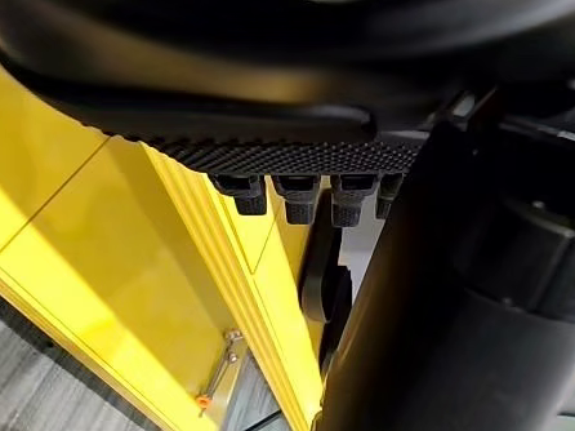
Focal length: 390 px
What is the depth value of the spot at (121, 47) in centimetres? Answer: 5.4
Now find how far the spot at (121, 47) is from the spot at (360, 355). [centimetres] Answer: 5.7
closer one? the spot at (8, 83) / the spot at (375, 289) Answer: spot at (375, 289)
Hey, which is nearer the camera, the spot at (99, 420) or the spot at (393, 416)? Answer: spot at (393, 416)
